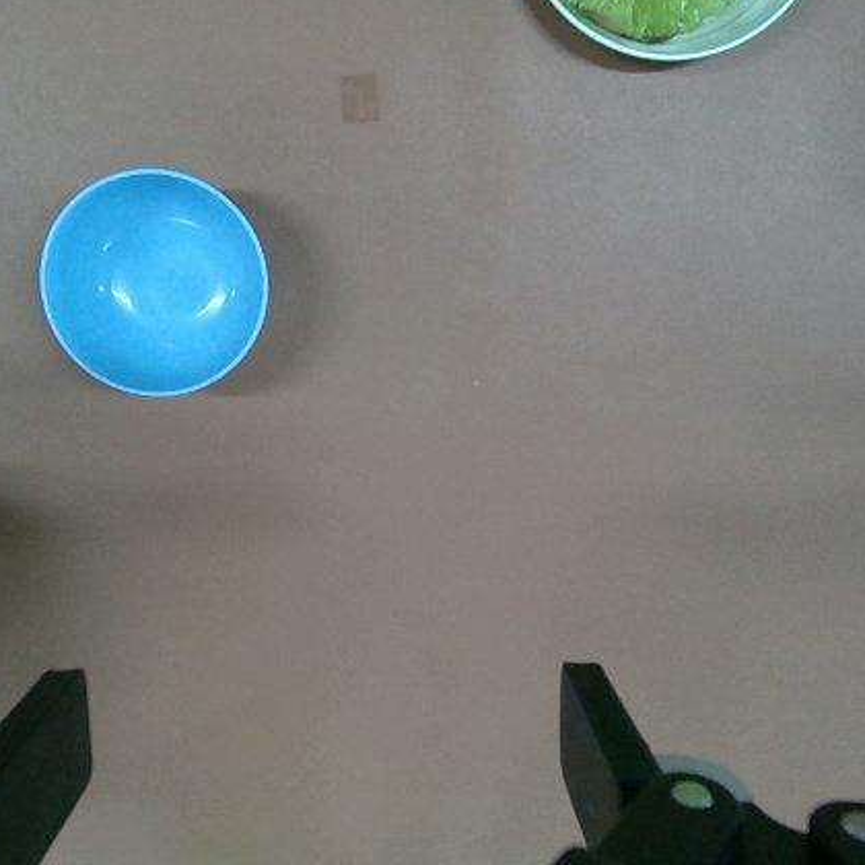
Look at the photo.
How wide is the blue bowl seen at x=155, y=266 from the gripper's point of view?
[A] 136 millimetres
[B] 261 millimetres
A
